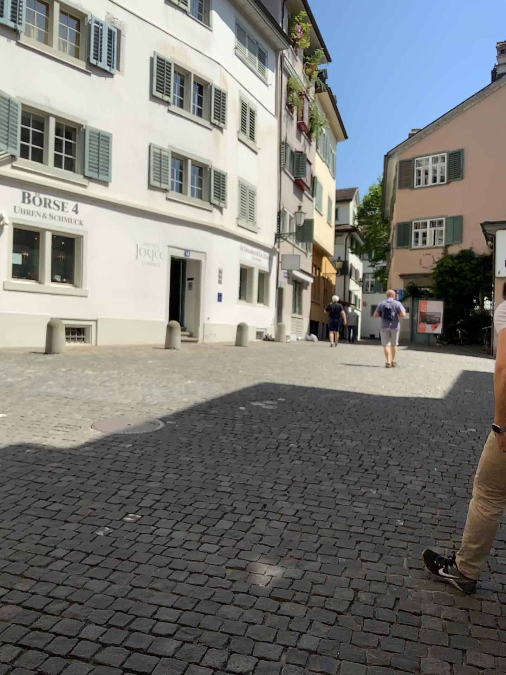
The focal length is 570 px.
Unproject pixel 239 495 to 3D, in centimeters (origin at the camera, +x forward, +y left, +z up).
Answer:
(395, 10, -112)

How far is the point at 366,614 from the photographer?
2521mm

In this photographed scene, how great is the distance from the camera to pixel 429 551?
302 cm

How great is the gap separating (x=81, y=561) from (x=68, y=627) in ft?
1.87

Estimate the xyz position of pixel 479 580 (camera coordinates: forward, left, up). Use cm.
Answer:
(275, -110, -119)

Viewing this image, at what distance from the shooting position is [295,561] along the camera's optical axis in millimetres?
2996

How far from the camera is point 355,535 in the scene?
131 inches

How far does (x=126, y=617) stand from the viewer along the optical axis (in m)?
2.46

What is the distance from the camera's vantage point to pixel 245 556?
3.04 meters

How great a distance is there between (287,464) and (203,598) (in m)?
2.16

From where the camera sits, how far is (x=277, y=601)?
2611mm

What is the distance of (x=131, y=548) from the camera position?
3.09 metres

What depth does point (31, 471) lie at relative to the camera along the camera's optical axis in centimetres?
435

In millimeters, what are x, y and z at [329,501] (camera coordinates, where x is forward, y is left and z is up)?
(3893, -519, -1138)
